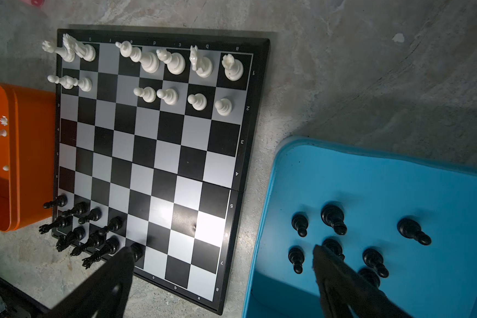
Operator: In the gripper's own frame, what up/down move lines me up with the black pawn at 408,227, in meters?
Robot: Down: 0.039 m.
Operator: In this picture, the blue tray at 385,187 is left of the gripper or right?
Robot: Right.
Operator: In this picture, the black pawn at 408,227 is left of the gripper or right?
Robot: Right.
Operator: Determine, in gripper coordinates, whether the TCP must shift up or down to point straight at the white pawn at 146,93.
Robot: Up.
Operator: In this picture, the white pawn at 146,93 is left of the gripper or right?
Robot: Left.
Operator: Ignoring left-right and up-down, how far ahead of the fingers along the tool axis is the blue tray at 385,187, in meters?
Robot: 0.073 m.
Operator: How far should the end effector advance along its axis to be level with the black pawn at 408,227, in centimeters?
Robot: 5.1 cm.
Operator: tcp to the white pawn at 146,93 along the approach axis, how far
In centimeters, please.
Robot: 14.8 cm.
